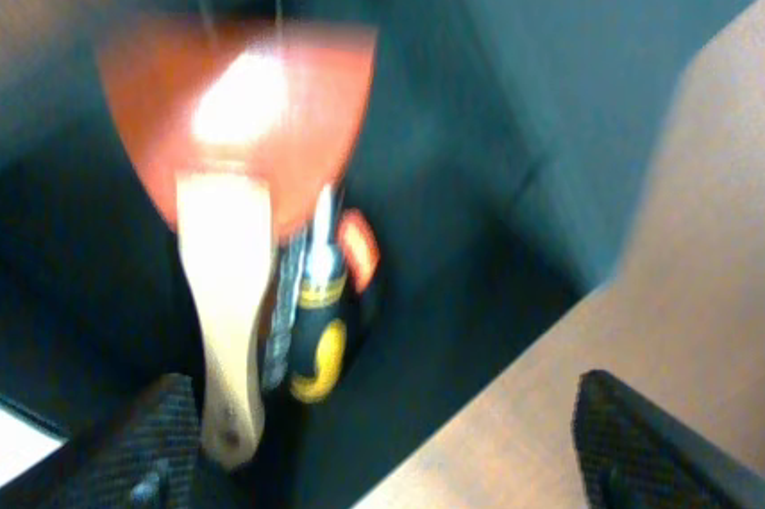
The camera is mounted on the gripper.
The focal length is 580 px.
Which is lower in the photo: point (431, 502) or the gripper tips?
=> point (431, 502)
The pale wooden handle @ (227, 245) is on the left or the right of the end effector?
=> left
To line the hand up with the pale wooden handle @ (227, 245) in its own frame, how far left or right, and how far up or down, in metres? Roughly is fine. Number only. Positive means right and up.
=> -0.06, -0.04
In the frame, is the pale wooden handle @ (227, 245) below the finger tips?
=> no
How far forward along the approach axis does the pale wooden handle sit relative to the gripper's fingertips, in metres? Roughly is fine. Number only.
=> 0.12
